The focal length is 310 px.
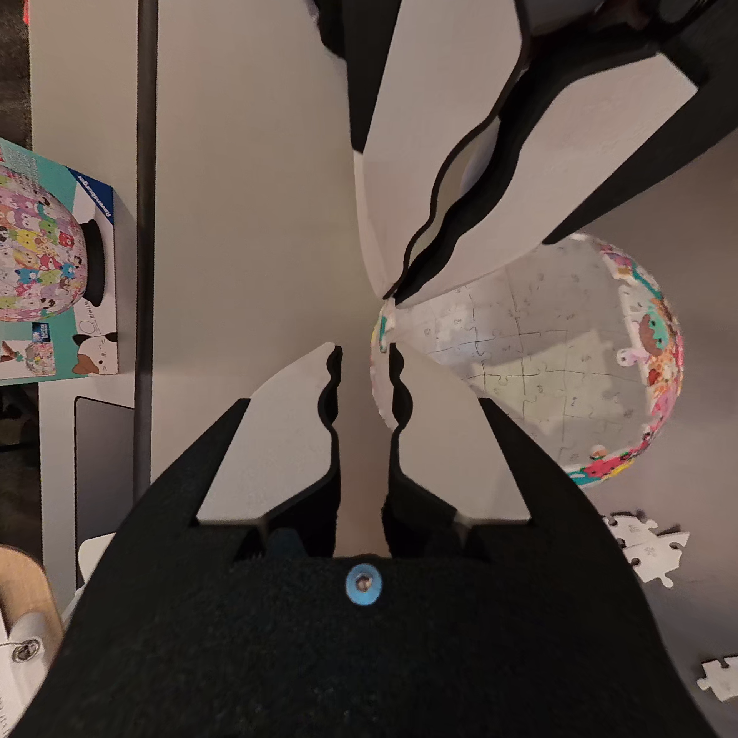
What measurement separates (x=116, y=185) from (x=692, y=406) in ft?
1.69

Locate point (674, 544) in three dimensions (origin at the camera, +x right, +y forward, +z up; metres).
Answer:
(0.197, 0.200, -0.113)

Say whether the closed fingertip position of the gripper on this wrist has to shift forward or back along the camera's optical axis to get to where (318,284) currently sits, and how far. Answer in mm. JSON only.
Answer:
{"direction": "forward", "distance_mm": 115}

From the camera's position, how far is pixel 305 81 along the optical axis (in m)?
0.25

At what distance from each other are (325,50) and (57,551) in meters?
0.62

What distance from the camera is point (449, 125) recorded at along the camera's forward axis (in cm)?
7.4

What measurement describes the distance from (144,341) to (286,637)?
0.36 metres

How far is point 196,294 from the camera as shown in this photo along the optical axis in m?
0.29

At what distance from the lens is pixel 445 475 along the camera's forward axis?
0.232 ft

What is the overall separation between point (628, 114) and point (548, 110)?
1.7cm

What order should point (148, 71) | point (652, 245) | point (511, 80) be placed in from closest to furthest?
1. point (511, 80)
2. point (652, 245)
3. point (148, 71)

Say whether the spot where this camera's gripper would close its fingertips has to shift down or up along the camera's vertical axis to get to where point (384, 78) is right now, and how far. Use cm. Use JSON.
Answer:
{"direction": "up", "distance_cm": 5.5}

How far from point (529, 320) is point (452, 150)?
0.08 metres

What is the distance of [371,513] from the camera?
0.26 m

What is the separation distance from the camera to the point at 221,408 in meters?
0.30

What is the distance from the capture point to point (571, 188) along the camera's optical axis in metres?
0.08

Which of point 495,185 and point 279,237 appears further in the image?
point 279,237

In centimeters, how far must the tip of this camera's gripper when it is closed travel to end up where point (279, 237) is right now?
17.6

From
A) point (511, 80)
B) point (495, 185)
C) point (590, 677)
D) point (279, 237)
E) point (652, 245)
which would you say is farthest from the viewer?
point (279, 237)

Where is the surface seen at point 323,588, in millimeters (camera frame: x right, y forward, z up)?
(-7, 48, -34)

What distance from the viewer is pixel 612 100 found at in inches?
2.62

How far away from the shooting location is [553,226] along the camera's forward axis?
8.9 centimetres

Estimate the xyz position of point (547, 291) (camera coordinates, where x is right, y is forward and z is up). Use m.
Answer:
(0.067, 0.117, 0.029)

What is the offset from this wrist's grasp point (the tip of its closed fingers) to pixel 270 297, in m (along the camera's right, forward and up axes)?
(-0.085, 0.129, 0.053)

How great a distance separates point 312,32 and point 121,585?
1.156 ft

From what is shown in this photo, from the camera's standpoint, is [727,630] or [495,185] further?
[727,630]

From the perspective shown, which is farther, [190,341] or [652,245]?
[190,341]
